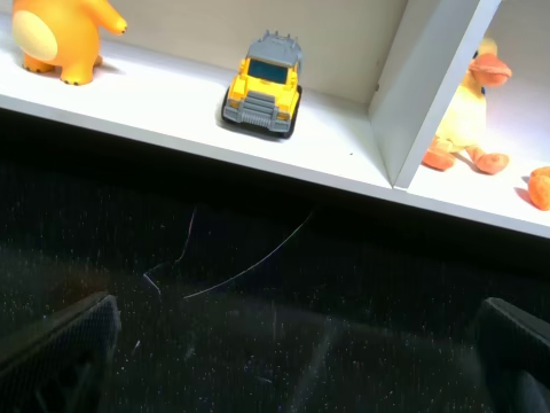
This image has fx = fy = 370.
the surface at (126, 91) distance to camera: 336 mm.
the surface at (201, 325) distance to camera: 267 mm.
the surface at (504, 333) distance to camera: 85 mm.
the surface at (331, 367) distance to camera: 262 mm.
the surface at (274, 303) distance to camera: 298 mm.
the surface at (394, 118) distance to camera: 344 mm.
